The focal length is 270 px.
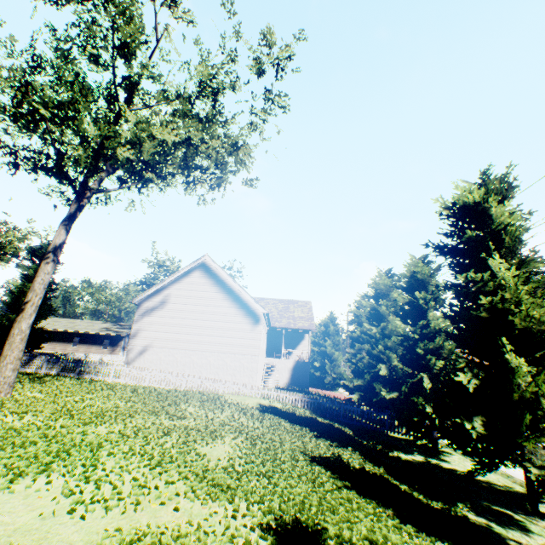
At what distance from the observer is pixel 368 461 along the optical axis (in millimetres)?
10047

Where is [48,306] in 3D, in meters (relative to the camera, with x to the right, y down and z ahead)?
(-21.76, 3.26, 26.42)

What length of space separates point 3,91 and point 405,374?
2681cm

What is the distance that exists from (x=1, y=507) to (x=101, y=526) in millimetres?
1638

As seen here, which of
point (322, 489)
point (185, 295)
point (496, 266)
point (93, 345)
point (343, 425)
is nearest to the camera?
point (322, 489)

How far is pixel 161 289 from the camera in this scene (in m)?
22.5

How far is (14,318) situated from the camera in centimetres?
2420

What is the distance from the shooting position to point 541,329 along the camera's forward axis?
9172 mm

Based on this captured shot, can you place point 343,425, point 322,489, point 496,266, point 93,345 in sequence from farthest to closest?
1. point 93,345
2. point 343,425
3. point 496,266
4. point 322,489

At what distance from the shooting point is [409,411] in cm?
1355

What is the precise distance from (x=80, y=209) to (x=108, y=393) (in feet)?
32.4

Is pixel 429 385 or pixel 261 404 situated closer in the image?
pixel 429 385

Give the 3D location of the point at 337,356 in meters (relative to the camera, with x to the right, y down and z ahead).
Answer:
(9.99, 12.86, 41.78)

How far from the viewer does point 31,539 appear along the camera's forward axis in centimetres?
369

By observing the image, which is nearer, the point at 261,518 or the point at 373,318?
the point at 261,518

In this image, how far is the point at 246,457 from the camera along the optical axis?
25.6 feet

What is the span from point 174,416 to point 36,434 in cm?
445

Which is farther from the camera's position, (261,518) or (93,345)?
(93,345)

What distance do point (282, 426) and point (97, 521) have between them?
29.2 ft

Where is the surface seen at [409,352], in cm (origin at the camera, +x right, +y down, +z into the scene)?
(740, 436, 1475)

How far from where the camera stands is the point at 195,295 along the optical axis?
22328 mm

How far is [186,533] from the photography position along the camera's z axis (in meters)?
4.34

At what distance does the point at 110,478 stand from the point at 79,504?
2.90 feet
